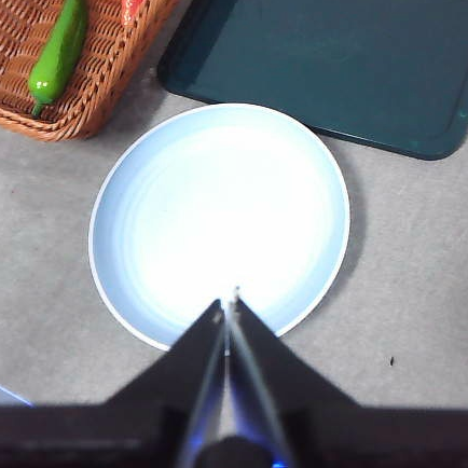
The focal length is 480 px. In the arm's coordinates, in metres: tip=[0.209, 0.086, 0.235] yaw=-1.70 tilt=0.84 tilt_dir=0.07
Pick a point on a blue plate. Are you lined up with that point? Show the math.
Blue plate: at (219, 220)
Where the gripper would land if it went straight down: (295, 407)
Error right in the picture ≈ -0.052 m
Error up in the picture ≈ 0.137 m
Picture right, in the arm's axes = (cos(yaw), sin(yaw)) = (cos(-1.70), sin(-1.70)) = (-0.129, -0.992)
Picture up, in the arm's axes = (-sin(yaw), cos(yaw)) = (0.992, -0.129)
Move = error right · picture right + error up · picture up = -0.052 · (-0.129, -0.992) + 0.137 · (0.992, -0.129) = (0.143, 0.034) m
Goal = tip + move = (0.209, 0.086) + (0.143, 0.034) = (0.352, 0.120) m
Length of the move = √(0.143² + 0.034²) = 0.147 m
Lined up (within 0.02 m)? 0.147 ≥ 0.02, so no
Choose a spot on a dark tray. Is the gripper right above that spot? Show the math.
Dark tray: at (338, 51)
Where the gripper would land if it went straight down: (295, 407)
Error right in the picture ≈ 0.050 m
Error up in the picture ≈ 0.279 m
Picture right, in the arm's axes = (cos(yaw), sin(yaw)) = (cos(-1.70), sin(-1.70)) = (-0.129, -0.992)
Picture up, in the arm's axes = (-sin(yaw), cos(yaw)) = (0.992, -0.129)
Move = error right · picture right + error up · picture up = 0.050 · (-0.129, -0.992) + 0.279 · (0.992, -0.129) = (0.270, -0.086) m
Goal = tip + move = (0.209, 0.086) + (0.270, -0.086) = (0.479, 0.000) m
Length of the move = √(0.270² + (-0.086)²) = 0.283 m
Lined up (within 0.02 m)? 0.283 ≥ 0.02, so no
